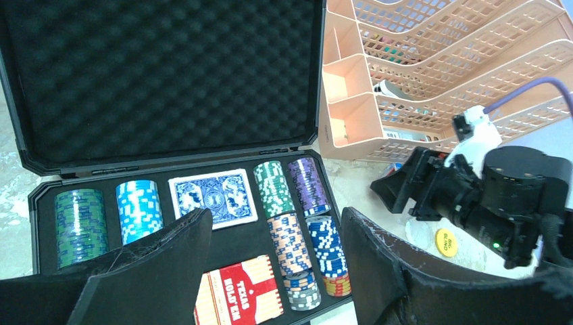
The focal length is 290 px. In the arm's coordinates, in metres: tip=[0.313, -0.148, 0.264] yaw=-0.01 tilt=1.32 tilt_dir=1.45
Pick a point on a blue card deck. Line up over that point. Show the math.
Blue card deck: at (213, 196)
Going straight down, the gripper lands at: (210, 263)
Gap right in the picture: about -0.006 m
Gap up in the picture: about 0.073 m
Picture right, in the arm's axes = (cos(yaw), sin(yaw)) = (cos(-0.01), sin(-0.01)) = (1.000, -0.010)
Picture up, in the arm's axes = (-sin(yaw), cos(yaw)) = (0.010, 1.000)
Move = gap right * picture right + gap up * picture up = -0.006 * (1.000, -0.010) + 0.073 * (0.010, 1.000) = (-0.005, 0.073) m
Target = tip + move = (0.313, -0.148) + (-0.005, 0.073) = (0.308, -0.075) m
Distance to move = sqrt((-0.005)^2 + 0.073^2) = 0.073 m
Already lined up (within 0.02 m)? 0.073 >= 0.02, so no
